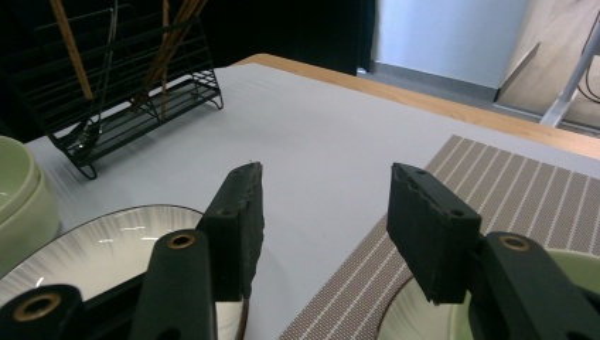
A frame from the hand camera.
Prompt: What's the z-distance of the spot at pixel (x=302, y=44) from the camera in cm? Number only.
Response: 160.9

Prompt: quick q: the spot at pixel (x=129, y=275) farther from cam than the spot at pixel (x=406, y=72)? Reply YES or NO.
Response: NO

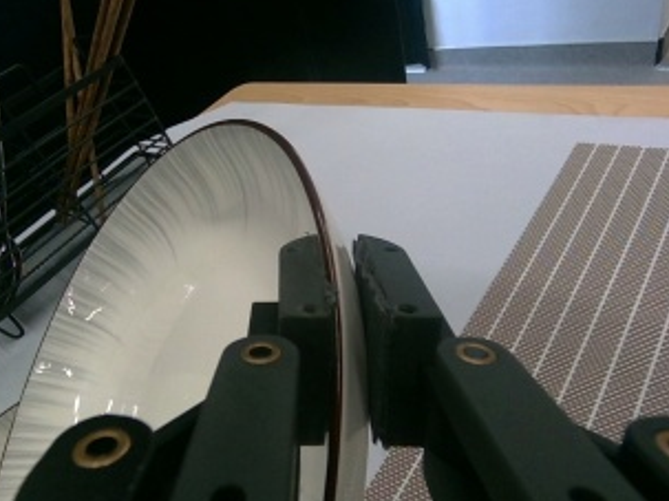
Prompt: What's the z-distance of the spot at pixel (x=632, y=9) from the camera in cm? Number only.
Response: 146.6

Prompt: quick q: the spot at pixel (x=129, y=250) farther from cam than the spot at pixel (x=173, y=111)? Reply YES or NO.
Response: NO

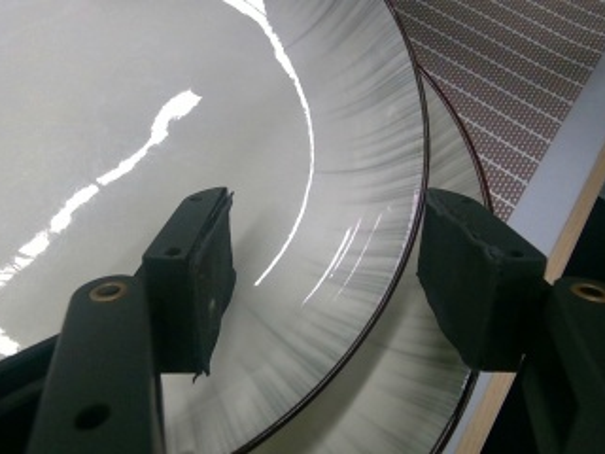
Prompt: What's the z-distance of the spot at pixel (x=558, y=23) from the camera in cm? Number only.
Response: 20.1

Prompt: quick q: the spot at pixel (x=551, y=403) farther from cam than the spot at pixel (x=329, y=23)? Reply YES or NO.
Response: NO

